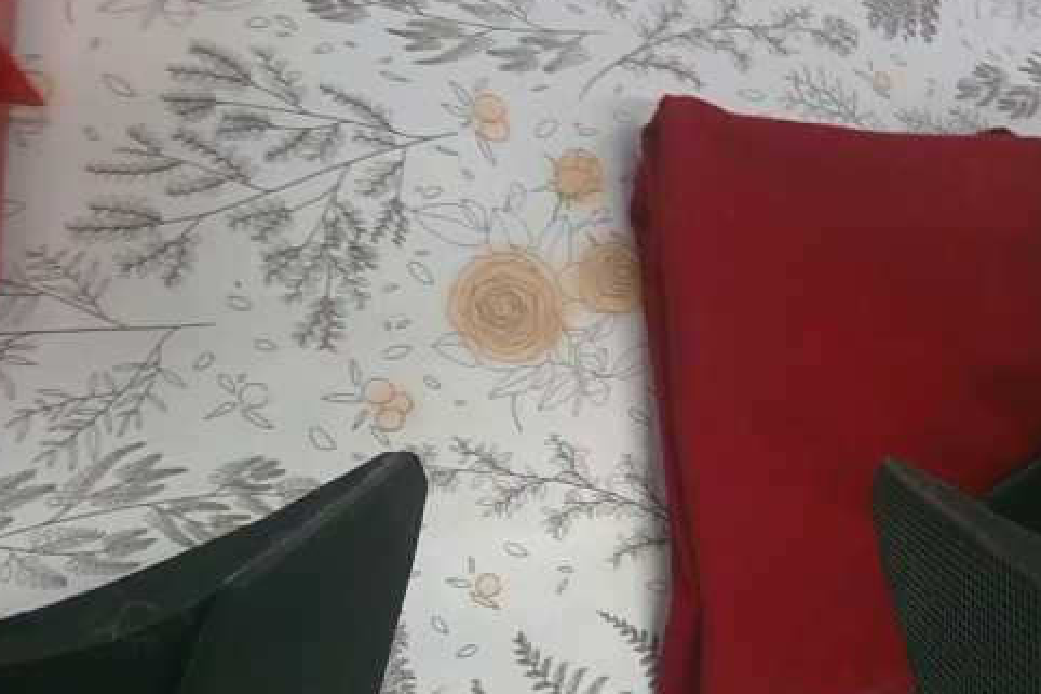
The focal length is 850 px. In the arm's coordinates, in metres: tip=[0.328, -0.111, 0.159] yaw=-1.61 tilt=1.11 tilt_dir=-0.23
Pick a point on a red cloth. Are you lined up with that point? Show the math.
Red cloth: pixel (921, 299)
Going straight down, the gripper lands at: (494, 507)
Error right in the picture ~ 0.156 m
Error up in the picture ~ 0.080 m
Picture right, in the arm's axes = (cos(yaw), sin(yaw)) = (cos(-1.61), sin(-1.61)) = (-0.039, -0.999)
Picture up, in the arm's axes = (-sin(yaw), cos(yaw)) = (0.999, -0.039)
Move = error right * picture right + error up * picture up = 0.156 * (-0.039, -0.999) + 0.080 * (0.999, -0.039) = (0.074, -0.159) m
New position = tip + move = (0.328, -0.111) + (0.074, -0.159) = (0.402, -0.270) m
Distance to move = sqrt(0.074**2 + (-0.159)**2) = 0.175 m
Lined up (within 0.02 m)? 0.175 >= 0.02, so no
